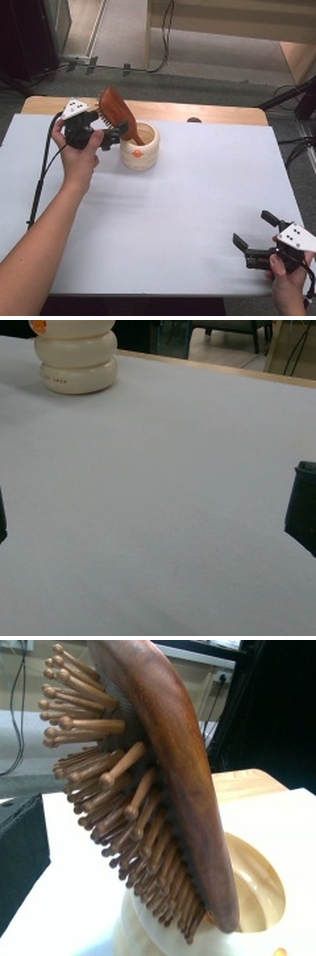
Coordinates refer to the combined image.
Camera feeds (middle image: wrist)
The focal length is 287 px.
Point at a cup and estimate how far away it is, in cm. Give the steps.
Position in the image: (77, 360)
Edges: (39, 357), (113, 357)
Size in pixels = 113 − 39 = 74 px
Physical size ≈ 9.1 cm
Distance = focal length × physical size ÷ size in pixels = 287 × 9.1 ÷ 74 = 35.3 cm
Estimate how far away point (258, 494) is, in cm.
20.6
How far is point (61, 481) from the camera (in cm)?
22.5
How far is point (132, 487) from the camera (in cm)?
21.6
